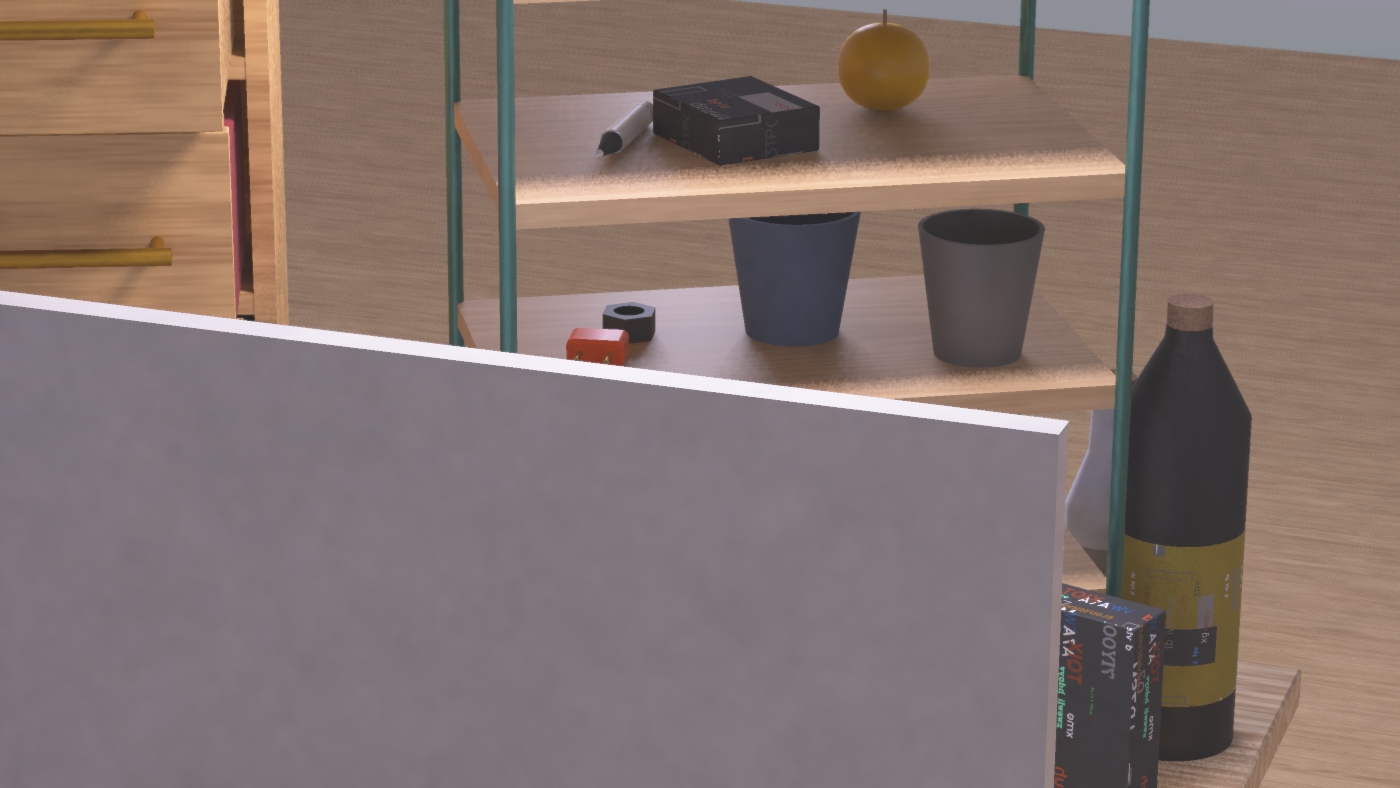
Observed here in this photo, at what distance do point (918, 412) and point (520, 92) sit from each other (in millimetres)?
4796

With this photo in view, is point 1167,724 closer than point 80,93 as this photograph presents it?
No

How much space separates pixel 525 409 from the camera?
74.14 inches

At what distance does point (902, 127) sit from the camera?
241.2 centimetres

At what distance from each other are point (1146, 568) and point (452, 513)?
712 mm

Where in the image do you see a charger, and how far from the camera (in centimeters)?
[598,346], 238.2 centimeters

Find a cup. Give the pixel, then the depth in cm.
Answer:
[979,283], 236.5 cm

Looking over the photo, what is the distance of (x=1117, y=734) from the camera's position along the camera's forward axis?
2.333 m

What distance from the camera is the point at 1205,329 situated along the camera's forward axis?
2457 millimetres

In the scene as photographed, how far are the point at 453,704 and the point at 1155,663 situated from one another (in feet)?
1.843

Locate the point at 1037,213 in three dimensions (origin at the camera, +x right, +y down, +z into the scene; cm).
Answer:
(52.9, -28.3, 590.1)

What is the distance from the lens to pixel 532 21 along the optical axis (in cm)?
704.6

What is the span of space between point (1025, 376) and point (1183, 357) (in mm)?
136

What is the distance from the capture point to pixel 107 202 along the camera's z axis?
2272 millimetres

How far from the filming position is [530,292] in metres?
5.510

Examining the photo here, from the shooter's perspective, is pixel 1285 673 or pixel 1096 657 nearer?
pixel 1096 657

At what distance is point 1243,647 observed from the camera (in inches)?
169.26

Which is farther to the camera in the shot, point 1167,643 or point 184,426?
point 1167,643

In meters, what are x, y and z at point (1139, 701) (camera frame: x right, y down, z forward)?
(0.272, 0.190, 2.328)
